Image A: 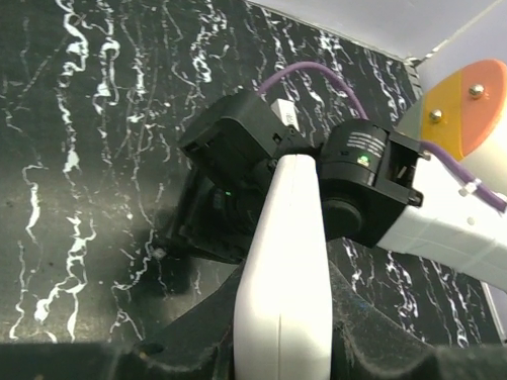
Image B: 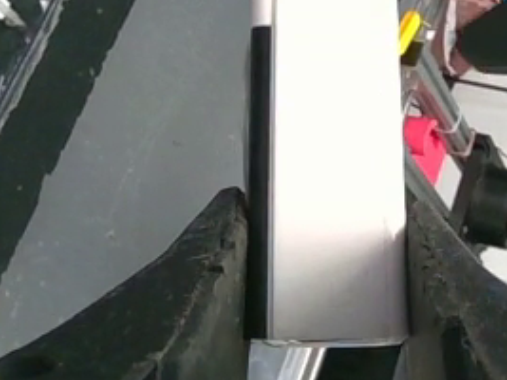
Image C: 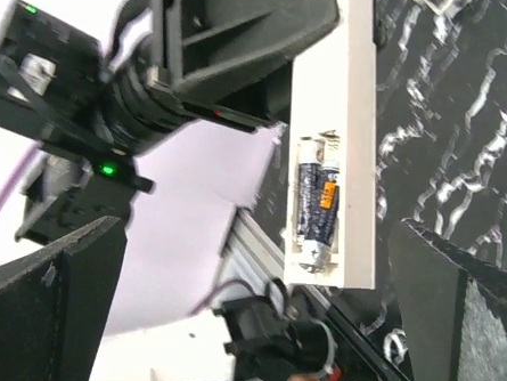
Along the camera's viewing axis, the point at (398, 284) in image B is 4.9 inches out.
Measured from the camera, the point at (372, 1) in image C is 8.0 inches away.
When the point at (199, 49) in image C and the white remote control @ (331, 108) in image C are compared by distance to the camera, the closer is the white remote control @ (331, 108) in image C.
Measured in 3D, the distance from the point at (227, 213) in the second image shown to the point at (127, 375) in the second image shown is 2.3 inches.
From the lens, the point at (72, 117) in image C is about 12.2 inches away.
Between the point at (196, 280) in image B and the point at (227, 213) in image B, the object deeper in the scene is the point at (227, 213) in image B.
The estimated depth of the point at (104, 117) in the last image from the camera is 12.6 inches.
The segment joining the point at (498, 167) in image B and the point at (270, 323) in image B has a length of 40.6 inches.
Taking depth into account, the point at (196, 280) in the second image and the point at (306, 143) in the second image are 1.5 inches apart.
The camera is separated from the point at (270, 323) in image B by 4.9 inches.
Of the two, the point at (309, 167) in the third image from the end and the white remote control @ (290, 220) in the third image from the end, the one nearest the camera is the white remote control @ (290, 220) in the third image from the end.
